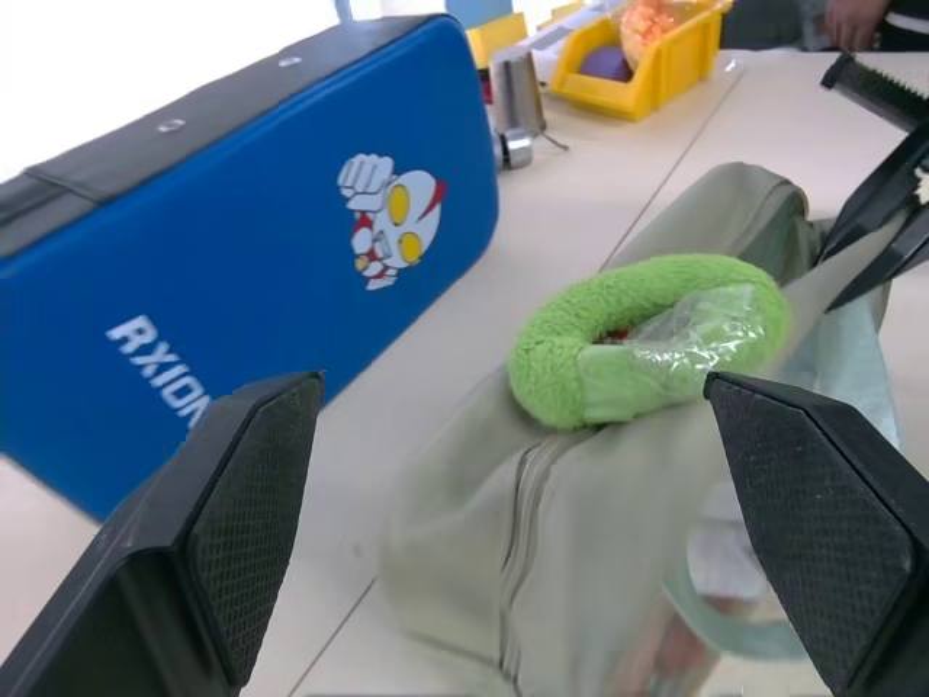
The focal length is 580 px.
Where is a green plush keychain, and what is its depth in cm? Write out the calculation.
Position in the image: (720, 311)
Opposite edges: (509, 382), (778, 290)
Apparent span = √((778 - 509)² + (382 - 290)²) = 284 px
Real span ≈ 8.1 cm
Depth = focal length · real span / apparent span = 580 · 8.1 / 284 = 16.5 cm
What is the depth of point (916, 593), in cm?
5.8
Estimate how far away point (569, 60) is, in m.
0.62
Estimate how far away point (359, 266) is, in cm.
36.8
